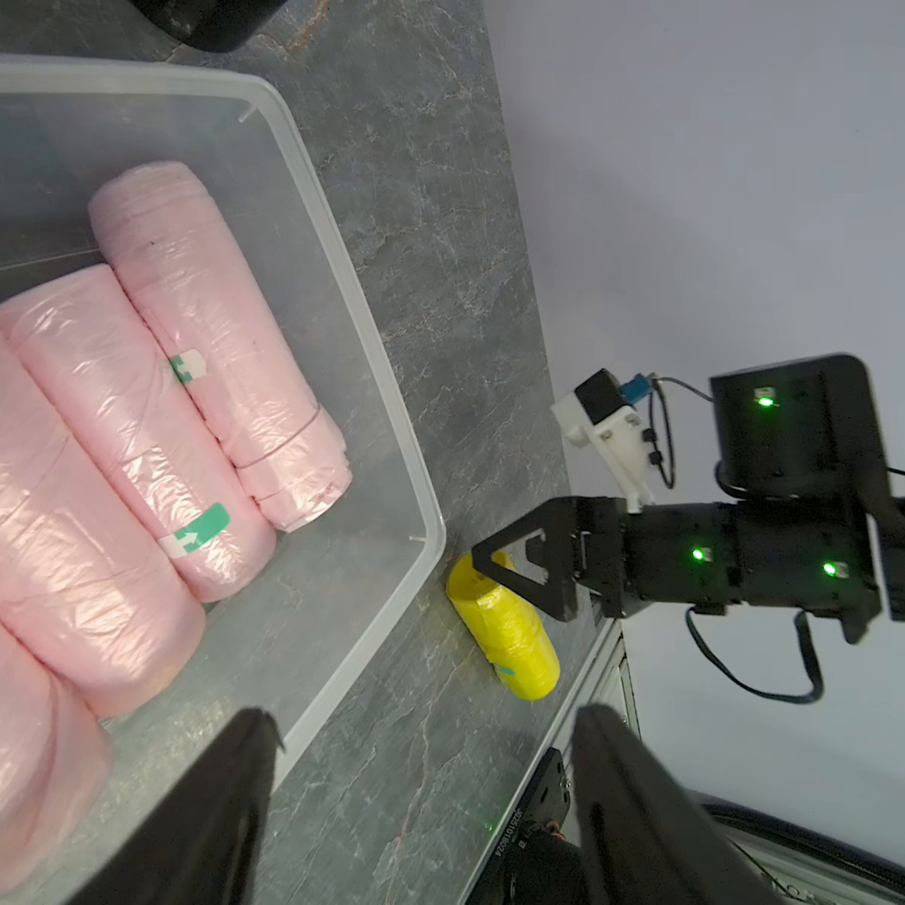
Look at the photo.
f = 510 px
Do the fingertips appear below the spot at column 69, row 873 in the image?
No.
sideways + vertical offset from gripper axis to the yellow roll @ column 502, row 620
Move the gripper 2.6 in right and 7.6 in down.
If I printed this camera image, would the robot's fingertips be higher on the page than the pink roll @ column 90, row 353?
No.
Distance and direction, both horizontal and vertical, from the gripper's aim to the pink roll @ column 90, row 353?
Translate 4.3 in left and 1.4 in up.
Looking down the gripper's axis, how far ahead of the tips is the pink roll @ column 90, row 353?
Estimated 4.1 in.
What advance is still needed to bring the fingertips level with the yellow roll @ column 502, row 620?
I'd say 8.7 in.
